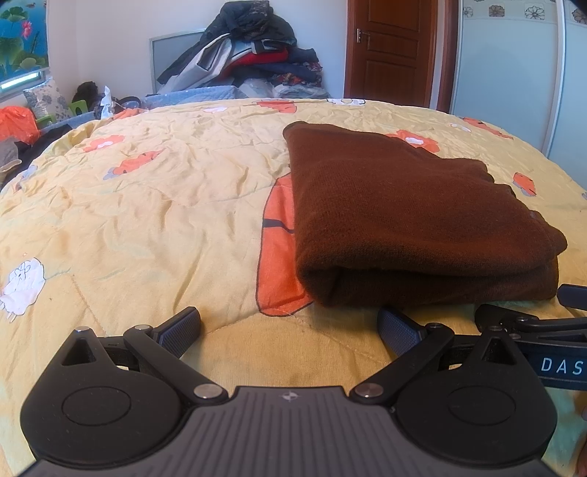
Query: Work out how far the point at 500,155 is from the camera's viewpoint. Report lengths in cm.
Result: 40.0
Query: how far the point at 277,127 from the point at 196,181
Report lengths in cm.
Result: 21.4
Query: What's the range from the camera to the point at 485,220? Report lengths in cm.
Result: 15.3
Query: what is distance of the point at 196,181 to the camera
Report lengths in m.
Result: 0.270
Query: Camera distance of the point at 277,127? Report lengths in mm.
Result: 425
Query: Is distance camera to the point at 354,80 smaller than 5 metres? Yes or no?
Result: yes
